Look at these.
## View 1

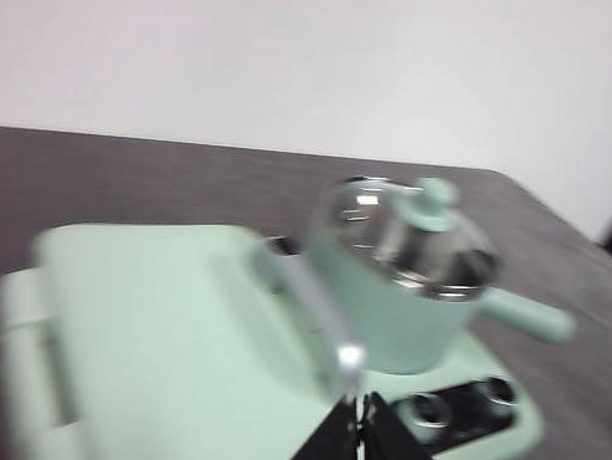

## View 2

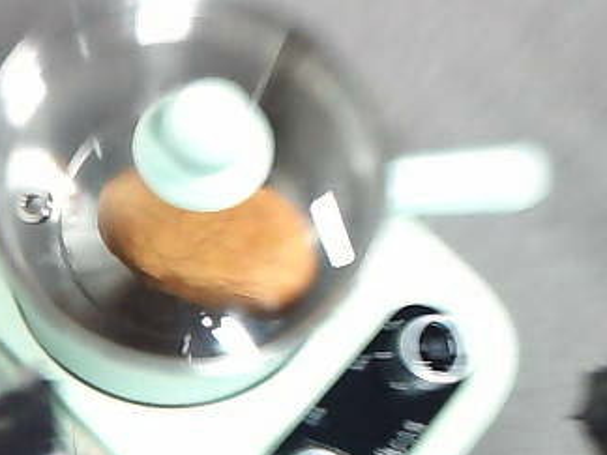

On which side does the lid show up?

left

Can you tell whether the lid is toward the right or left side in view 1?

right

